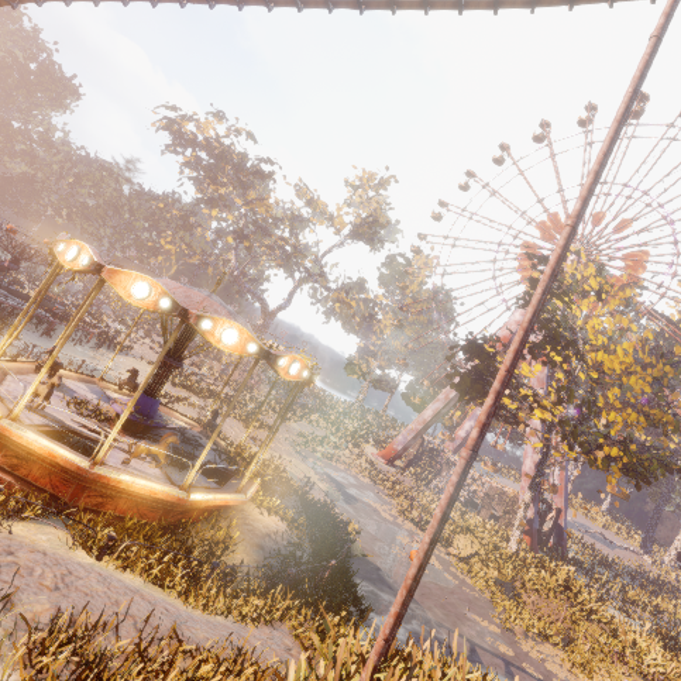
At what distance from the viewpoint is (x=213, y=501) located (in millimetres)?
11207

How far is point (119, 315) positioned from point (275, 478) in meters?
40.4

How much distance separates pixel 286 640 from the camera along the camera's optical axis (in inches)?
352

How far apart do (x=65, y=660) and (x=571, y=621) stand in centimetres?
2191

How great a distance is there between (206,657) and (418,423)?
129 feet

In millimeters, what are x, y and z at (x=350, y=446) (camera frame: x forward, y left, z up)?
(40852, -1097, -9170)

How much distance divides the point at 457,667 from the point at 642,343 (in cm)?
2164

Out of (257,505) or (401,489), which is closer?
(257,505)

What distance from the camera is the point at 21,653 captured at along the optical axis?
5.10 metres

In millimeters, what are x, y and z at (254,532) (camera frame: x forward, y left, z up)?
(12223, 2109, -4826)

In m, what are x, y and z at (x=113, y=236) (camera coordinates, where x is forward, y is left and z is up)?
(79.80, 38.44, 18.21)

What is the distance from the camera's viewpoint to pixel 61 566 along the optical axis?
25.0 ft

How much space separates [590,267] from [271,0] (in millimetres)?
22183

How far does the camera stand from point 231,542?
11.0 m

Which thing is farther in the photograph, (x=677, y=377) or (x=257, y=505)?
(x=677, y=377)

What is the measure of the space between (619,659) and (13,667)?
2067 cm

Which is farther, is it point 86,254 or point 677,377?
point 677,377

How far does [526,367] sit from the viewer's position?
26.0 metres

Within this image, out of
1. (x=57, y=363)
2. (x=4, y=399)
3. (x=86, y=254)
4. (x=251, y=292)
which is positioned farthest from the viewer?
(x=251, y=292)

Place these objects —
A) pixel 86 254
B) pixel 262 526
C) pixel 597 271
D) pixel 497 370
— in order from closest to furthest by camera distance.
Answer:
pixel 86 254 → pixel 262 526 → pixel 597 271 → pixel 497 370

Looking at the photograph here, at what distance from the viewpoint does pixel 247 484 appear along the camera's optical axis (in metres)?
13.5

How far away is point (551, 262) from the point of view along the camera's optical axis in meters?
6.78

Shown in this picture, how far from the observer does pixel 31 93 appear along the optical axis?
69.7 metres
